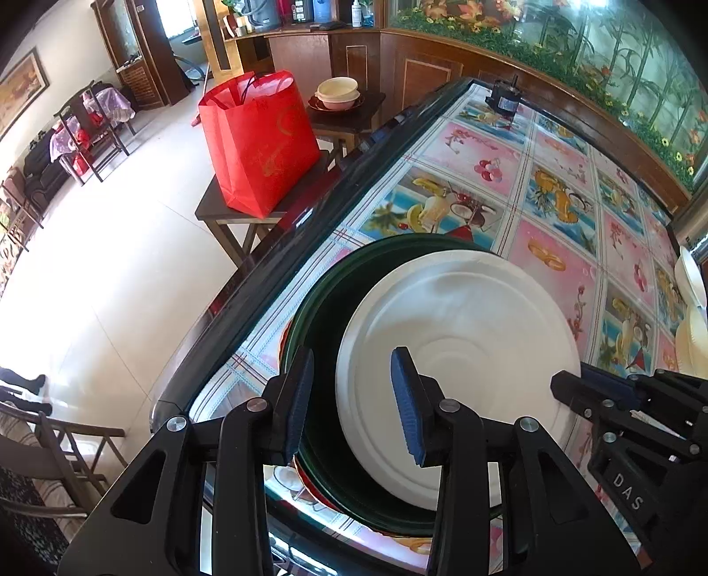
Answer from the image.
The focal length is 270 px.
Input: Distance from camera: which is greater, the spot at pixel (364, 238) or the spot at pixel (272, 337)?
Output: the spot at pixel (364, 238)
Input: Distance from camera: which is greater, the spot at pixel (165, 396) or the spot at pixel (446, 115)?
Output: the spot at pixel (446, 115)
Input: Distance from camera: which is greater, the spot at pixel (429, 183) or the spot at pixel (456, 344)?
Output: the spot at pixel (429, 183)
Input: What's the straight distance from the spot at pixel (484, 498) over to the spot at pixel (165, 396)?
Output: approx. 24.8 centimeters
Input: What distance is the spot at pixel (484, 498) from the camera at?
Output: approx. 4.1 centimeters
